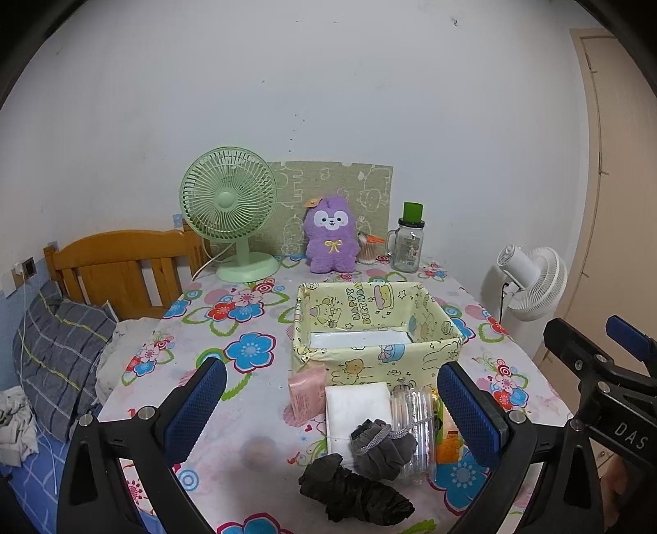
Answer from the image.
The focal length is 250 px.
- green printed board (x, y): (289, 188)
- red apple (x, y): no red apple in view
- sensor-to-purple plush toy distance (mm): 634
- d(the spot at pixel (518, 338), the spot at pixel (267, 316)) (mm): 1293
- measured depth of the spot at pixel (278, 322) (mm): 455
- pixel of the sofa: not in this picture
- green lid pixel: (412, 213)
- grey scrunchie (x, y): (379, 447)
